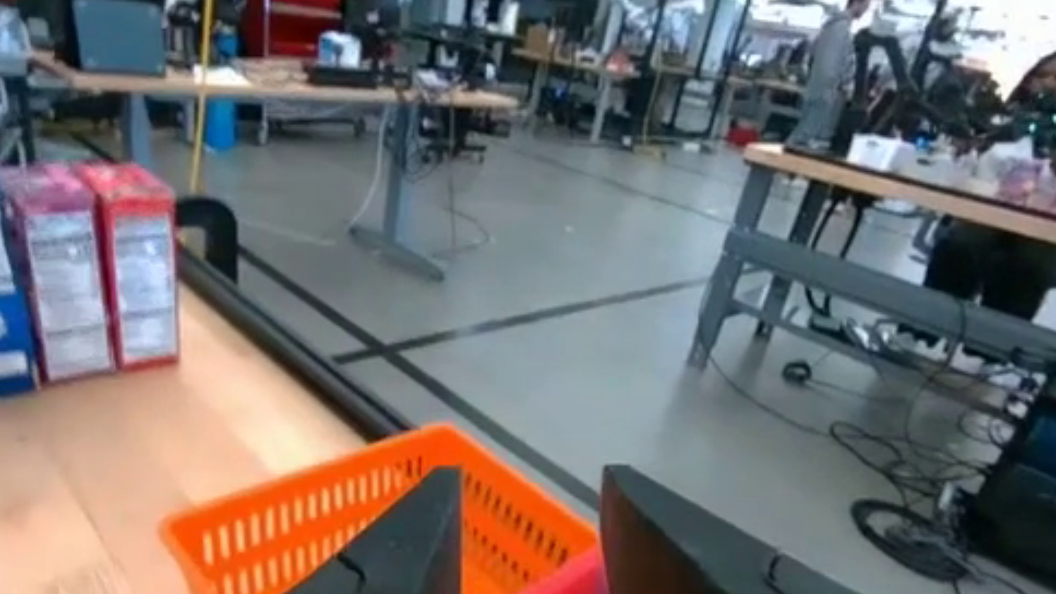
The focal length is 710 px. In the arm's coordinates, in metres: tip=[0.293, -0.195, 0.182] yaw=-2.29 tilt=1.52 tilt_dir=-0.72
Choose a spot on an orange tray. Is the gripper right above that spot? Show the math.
Orange tray: pixel (249, 542)
Spot straight below the gripper: below the picture
Error right in the picture ~ -0.082 m
Error up in the picture ~ 0.151 m
Picture right, in the arm's axes = (cos(yaw), sin(yaw)) = (cos(-2.29), sin(-2.29)) = (-0.659, -0.752)
Picture up, in the arm's axes = (-sin(yaw), cos(yaw)) = (0.752, -0.659)
Move = error right * picture right + error up * picture up = -0.082 * (-0.659, -0.752) + 0.151 * (0.752, -0.659) = (0.168, -0.038) m
Goal = tip + move = (0.293, -0.195) + (0.168, -0.038) = (0.461, -0.233) m
Length of the move = sqrt(0.168**2 + (-0.038)**2) = 0.172 m
Lined up (within 0.02 m)? 0.172 >= 0.02, so no
